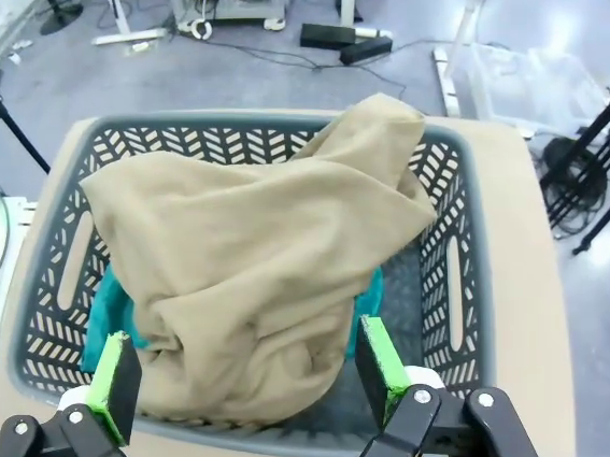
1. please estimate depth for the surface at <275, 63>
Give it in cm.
169.1 cm
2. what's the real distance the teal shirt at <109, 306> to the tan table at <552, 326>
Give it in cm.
39.5 cm
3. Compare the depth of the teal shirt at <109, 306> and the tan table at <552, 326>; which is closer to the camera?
the teal shirt
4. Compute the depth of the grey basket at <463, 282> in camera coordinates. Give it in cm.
23.9 cm
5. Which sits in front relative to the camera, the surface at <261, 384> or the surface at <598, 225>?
the surface at <261, 384>
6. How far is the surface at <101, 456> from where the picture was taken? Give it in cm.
6.6 cm
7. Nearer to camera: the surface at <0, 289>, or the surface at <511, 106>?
the surface at <0, 289>
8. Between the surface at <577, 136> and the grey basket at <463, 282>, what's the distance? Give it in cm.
164.5 cm
